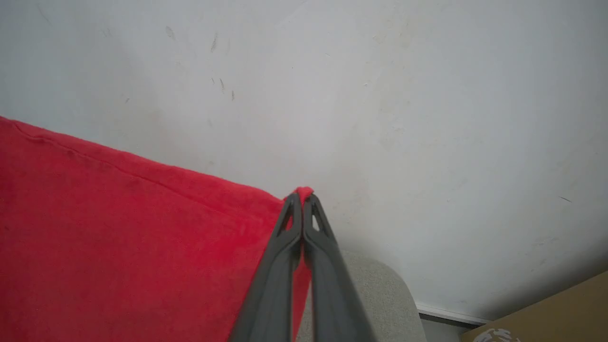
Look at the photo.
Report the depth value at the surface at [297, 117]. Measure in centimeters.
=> 38.5 cm.
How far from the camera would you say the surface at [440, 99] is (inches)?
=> 13.5 in.
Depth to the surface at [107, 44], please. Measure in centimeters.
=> 34.0 cm.
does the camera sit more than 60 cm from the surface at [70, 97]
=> No.
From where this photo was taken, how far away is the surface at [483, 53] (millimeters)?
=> 300 mm.
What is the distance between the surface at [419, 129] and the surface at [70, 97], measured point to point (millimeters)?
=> 612 mm.
